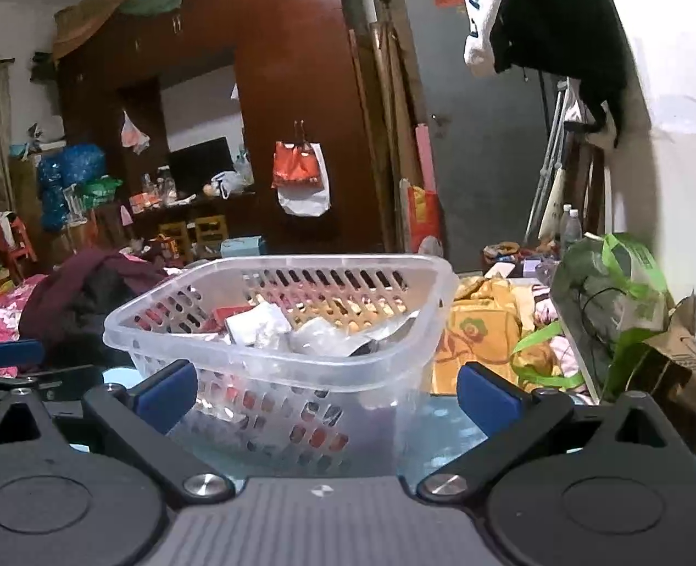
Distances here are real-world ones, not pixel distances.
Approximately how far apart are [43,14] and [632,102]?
4.706 meters

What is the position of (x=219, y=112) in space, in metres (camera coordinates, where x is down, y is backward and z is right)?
(-1.317, -2.877, -0.990)

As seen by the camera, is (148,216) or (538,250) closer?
(538,250)

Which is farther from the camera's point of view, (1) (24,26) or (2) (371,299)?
(1) (24,26)

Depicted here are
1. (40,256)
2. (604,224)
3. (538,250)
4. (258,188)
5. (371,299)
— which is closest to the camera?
(371,299)

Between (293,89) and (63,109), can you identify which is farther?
(63,109)

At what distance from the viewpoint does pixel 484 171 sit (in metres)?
2.383

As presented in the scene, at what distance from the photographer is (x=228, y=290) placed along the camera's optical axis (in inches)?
18.10

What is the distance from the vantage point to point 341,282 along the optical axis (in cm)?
40.7

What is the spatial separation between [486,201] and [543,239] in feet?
3.040

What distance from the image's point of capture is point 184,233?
8.956ft

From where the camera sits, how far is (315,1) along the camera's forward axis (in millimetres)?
1971

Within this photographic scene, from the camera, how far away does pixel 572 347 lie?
0.680 meters

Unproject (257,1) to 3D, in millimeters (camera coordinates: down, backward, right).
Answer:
(-1731, -2047, -541)

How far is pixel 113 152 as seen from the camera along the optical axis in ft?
9.104

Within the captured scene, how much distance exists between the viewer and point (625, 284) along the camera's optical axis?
1.771ft

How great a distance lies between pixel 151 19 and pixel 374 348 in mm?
3110

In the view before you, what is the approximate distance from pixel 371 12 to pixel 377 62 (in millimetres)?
435

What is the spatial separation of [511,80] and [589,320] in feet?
6.322

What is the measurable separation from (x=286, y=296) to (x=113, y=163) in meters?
3.137

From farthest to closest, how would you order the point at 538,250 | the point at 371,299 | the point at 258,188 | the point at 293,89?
the point at 258,188 > the point at 293,89 > the point at 538,250 > the point at 371,299

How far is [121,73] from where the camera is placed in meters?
2.496

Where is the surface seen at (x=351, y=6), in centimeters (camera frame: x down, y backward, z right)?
(-168.4, -209.3, 4.2)
